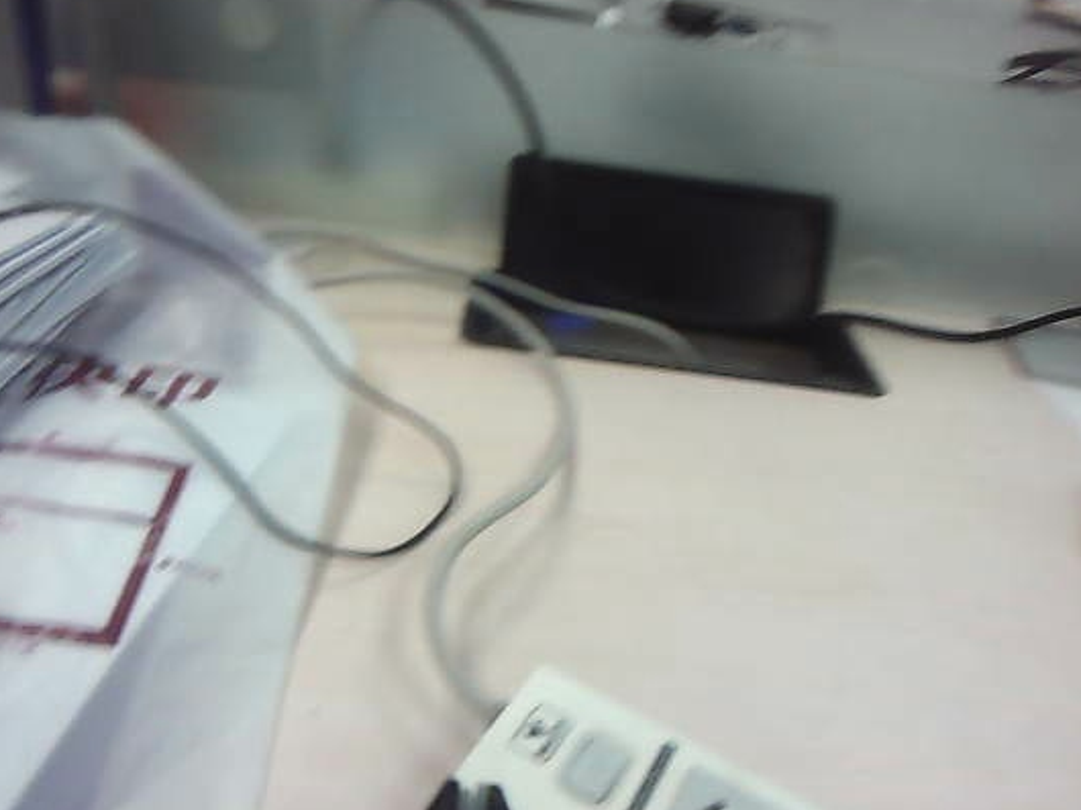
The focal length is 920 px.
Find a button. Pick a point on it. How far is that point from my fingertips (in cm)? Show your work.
Where the fingertips would meet: pixel (471, 800), depth ≈ 9.5 cm
Button: pixel (596, 768), depth ≈ 26.3 cm
Forward = object depth - fingertip depth = 26.3 - 9.5 = 16.8 cm
Right of the fingertips ≈ 1.9 cm
Down from the fingertips ≈ 5.8 cm
Straight-line distance = √(forward² + right² + down²) = √(16.8² + 1.9² + 5.8²) = 17.9 cm
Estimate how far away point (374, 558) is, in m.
0.376
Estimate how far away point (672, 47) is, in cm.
59.9
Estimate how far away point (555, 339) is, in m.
0.564
